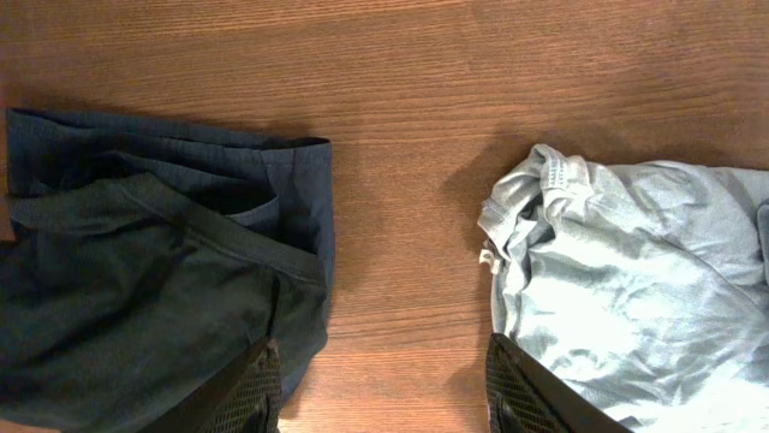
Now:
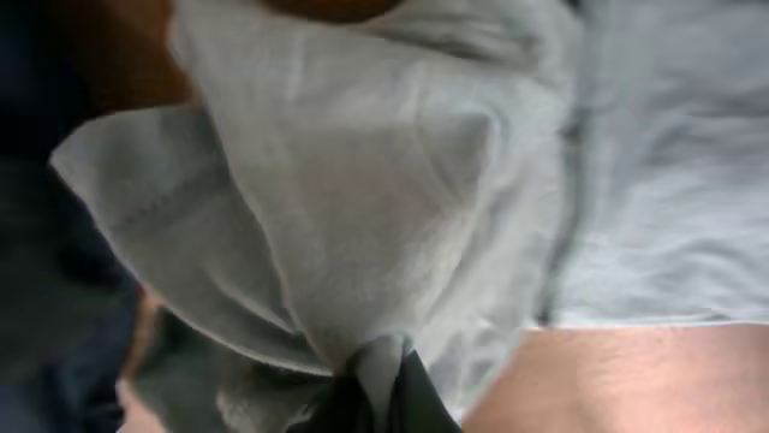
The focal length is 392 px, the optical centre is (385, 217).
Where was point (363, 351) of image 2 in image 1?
on the gripper
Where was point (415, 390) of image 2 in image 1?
on the gripper
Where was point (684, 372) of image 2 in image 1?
out of view
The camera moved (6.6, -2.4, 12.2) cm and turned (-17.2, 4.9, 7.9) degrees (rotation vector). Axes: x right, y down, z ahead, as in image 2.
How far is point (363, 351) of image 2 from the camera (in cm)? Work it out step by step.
In image 1: it moves with the camera, so can't triangulate
Depth ≈ 8.1 cm
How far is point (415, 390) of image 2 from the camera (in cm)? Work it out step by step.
In image 1: it moves with the camera, so can't triangulate
Depth ≈ 6.6 cm
